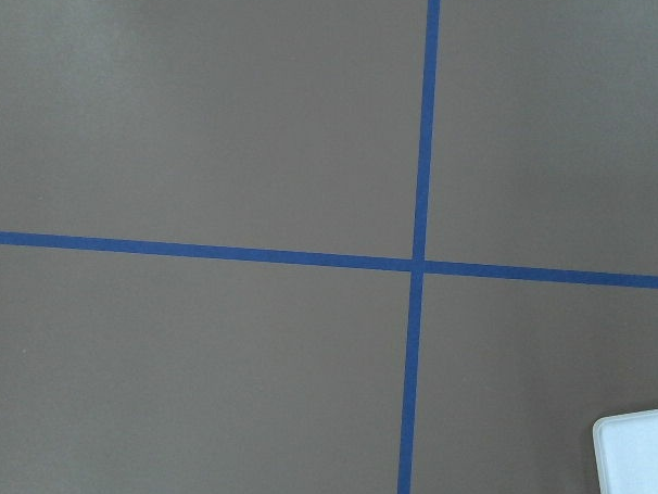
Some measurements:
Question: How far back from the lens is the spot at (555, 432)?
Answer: around 40.0 centimeters

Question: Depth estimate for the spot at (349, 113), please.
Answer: around 41.4 centimeters

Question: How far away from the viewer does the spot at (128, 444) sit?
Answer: around 39.7 centimeters

